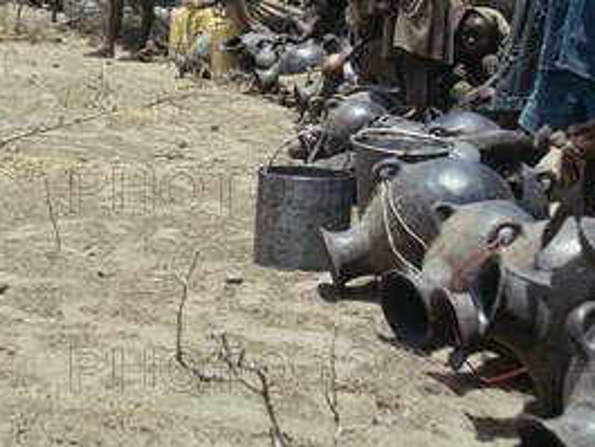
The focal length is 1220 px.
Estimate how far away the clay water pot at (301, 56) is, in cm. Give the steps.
Endpoints: (281, 62), (326, 50)
Actual size ~ 38.6 cm
Size in the image = sqrt((326 - 281)**2 + (62 - 50)**2) = 47 px
Depth = focal length * actual size / size in the image = 1220 * 38.6 / 47 = 1002.0 cm
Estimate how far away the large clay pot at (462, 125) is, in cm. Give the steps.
Endpoints: (428, 131), (497, 123)
Actual size ~ 32.6 cm
Size in the image = sqrt((497 - 428)**2 + (131 - 123)**2) = 69 px
Depth = focal length * actual size / size in the image = 1220 * 32.6 / 69 = 576.4 cm
